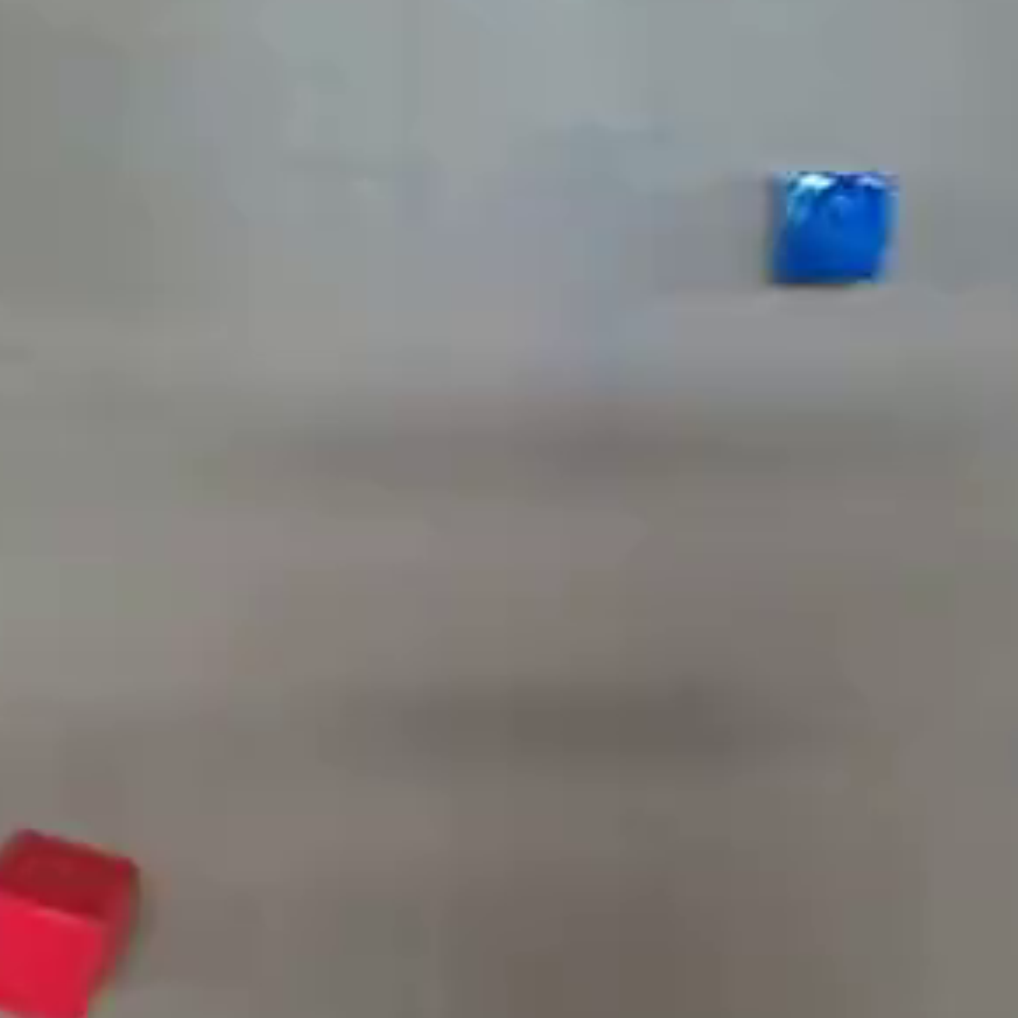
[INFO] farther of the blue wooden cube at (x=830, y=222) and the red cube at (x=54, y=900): red cube
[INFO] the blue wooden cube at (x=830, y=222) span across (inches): 1.4
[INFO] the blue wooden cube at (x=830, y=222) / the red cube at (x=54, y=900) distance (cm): 34.9
